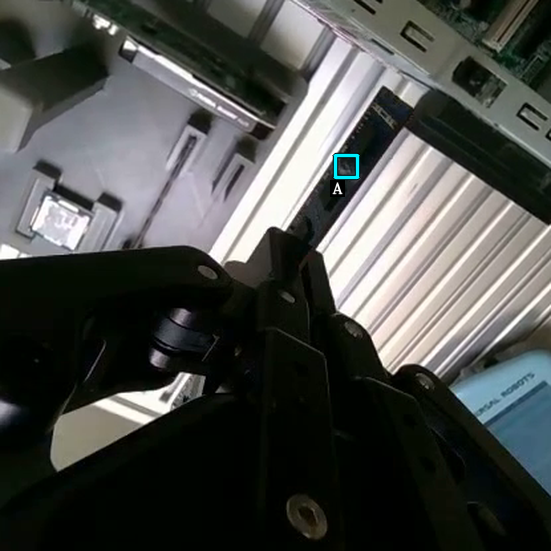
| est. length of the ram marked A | 0.04 m |
